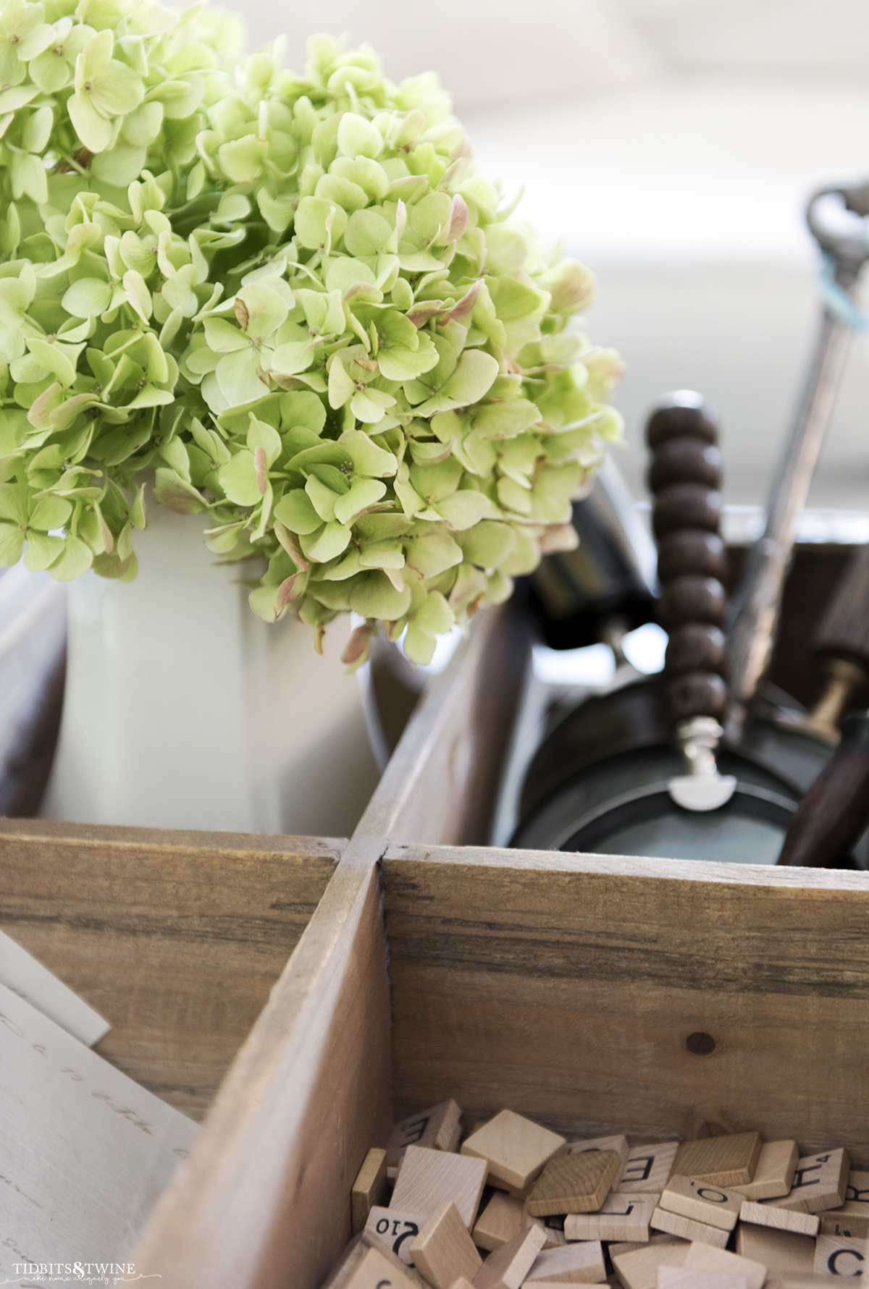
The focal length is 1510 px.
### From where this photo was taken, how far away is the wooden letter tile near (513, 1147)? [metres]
Around 0.351 metres.

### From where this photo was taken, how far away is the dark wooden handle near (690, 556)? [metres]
Around 0.507 metres.

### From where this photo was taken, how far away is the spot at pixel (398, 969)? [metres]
Around 0.366 metres.

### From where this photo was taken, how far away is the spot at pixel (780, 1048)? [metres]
Around 0.355 metres.

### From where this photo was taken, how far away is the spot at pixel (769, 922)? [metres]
Around 0.348 metres.

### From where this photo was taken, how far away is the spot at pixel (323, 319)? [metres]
Around 0.350 metres.

